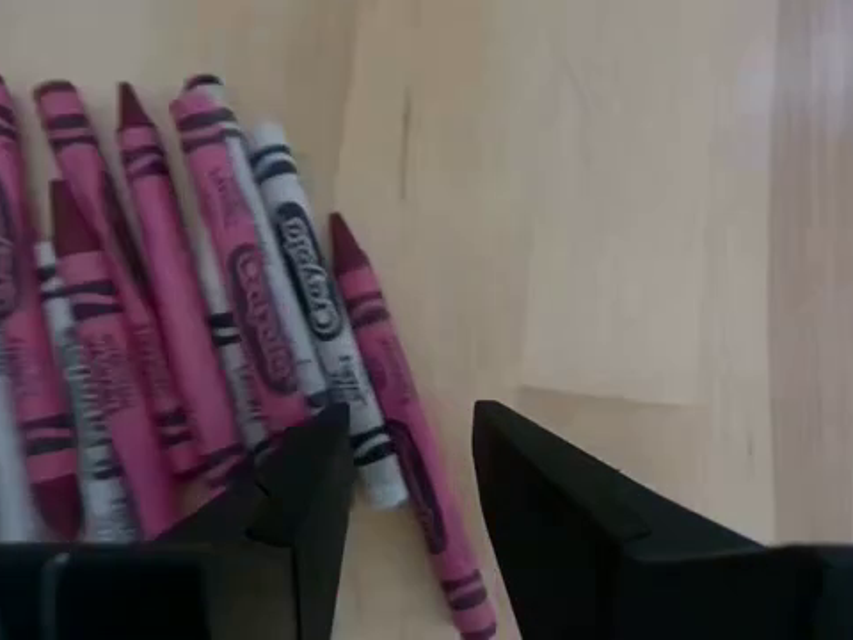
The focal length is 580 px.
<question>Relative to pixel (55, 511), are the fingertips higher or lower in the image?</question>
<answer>higher</answer>
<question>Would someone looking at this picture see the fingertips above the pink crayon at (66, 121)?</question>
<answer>no</answer>
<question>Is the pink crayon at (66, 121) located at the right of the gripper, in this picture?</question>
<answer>no</answer>
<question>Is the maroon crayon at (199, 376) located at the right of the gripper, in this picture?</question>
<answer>no</answer>
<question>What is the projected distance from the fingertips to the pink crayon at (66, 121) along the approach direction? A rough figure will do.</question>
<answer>roughly 2 cm</answer>
